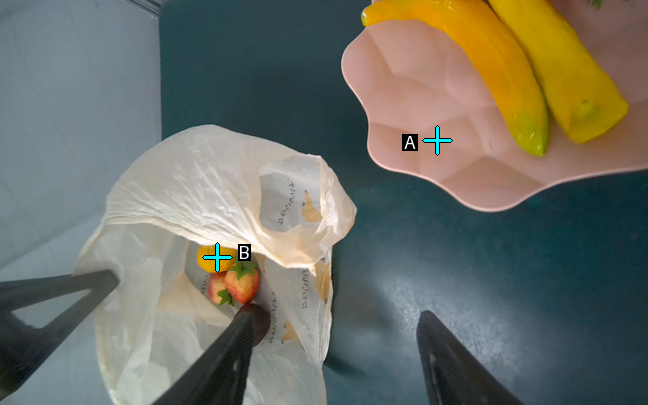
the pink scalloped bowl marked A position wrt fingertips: right by 10.3 cm, up by 3.5 cm, forward by 15.0 cm
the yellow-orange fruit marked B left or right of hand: left
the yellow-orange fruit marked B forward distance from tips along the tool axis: 23.5 cm
